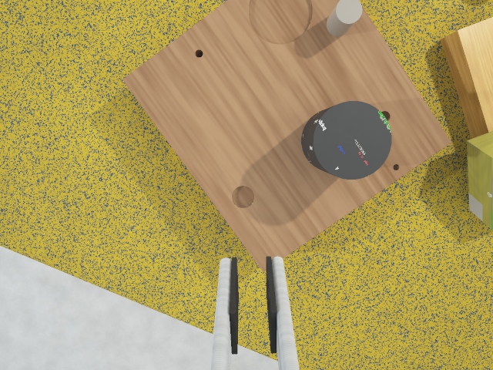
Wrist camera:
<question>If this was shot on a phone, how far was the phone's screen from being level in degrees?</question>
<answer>7°.</answer>
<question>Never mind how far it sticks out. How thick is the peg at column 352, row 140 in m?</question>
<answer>0.05 m.</answer>
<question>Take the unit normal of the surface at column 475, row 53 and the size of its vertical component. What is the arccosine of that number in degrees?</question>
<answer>0°.</answer>
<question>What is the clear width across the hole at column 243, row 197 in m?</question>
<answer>0.02 m.</answer>
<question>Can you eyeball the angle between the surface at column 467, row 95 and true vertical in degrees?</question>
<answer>0°.</answer>
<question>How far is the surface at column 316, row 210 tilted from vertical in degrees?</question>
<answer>90°.</answer>
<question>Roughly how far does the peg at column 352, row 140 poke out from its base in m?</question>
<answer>0.06 m.</answer>
